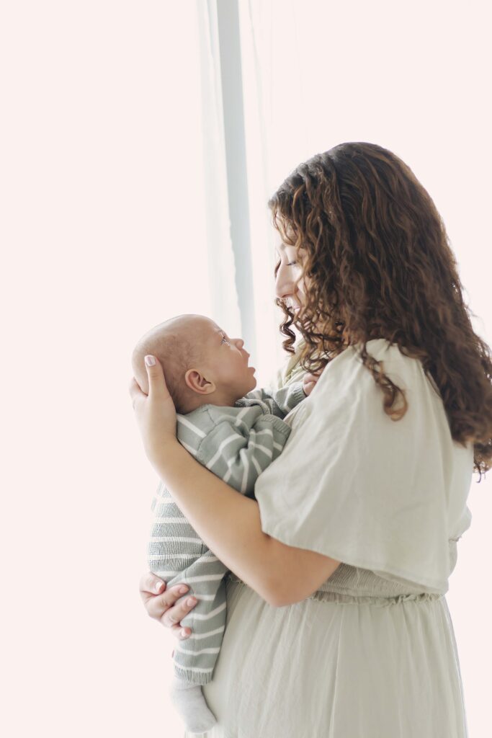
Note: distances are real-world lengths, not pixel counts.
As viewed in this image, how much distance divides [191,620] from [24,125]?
3.61 feet

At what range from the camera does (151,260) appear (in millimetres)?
1670

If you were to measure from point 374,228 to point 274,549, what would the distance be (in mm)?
530

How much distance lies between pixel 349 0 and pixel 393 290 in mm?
1533

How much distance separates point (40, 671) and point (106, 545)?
293 millimetres

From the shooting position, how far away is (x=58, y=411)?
149cm

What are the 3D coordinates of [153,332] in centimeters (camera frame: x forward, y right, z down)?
(124, -17, -7)

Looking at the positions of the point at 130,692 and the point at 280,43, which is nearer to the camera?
the point at 130,692

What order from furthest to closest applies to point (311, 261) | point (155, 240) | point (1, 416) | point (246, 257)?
point (246, 257) → point (155, 240) → point (1, 416) → point (311, 261)

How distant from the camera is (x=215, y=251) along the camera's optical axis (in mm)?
1822

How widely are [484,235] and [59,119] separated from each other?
1.43 m

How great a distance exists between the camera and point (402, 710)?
1.06 metres

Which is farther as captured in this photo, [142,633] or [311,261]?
[142,633]

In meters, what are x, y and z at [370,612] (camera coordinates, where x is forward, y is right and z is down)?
(1.08, 0.20, 0.40)

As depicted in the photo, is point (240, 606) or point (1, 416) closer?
point (240, 606)

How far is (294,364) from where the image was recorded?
1.46 m

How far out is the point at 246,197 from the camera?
2.00m

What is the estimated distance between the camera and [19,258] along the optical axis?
1.45m

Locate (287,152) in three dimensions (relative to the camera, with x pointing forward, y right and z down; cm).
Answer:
(200, 12, -65)

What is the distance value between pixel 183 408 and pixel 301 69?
52.6 inches

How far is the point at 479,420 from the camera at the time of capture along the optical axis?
102 cm

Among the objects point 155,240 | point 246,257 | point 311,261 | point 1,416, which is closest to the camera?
point 311,261

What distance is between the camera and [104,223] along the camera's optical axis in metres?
1.58
